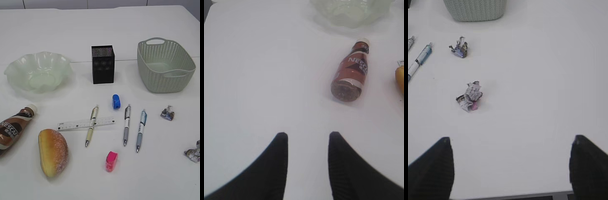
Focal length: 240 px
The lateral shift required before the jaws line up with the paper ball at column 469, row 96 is six centimetres to the left.
